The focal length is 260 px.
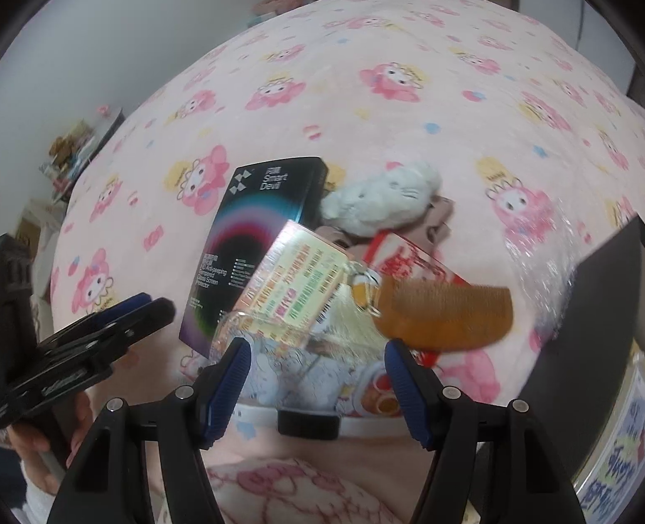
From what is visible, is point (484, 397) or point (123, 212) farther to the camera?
point (123, 212)

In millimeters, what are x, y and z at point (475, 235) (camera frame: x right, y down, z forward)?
(130, -24, 189)

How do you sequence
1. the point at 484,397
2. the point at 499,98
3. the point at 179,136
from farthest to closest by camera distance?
the point at 179,136 → the point at 499,98 → the point at 484,397

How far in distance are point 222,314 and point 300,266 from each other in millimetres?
75

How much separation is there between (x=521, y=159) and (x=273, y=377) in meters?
0.319

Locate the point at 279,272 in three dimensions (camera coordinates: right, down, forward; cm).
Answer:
(-3.0, 0.7, 17.6)

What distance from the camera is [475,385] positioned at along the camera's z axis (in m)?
0.151

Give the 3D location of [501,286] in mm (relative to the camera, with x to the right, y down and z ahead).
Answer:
(145, 18, 171)

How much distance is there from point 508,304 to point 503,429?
0.141 m

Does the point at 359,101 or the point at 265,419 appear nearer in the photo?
the point at 265,419

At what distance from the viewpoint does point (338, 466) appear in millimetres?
146

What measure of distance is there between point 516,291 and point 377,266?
0.407 ft

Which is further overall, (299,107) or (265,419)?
(299,107)

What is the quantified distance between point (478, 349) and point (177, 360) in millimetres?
257

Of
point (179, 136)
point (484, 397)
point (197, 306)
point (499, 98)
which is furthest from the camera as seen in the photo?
point (179, 136)

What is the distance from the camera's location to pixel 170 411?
2.34 inches

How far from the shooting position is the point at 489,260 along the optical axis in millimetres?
180

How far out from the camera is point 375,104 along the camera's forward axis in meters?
0.255

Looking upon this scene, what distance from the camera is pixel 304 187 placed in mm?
197

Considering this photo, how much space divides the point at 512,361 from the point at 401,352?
134 millimetres

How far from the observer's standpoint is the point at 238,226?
209 millimetres

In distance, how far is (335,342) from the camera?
0.161 metres

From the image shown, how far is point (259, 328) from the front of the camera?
0.164 m
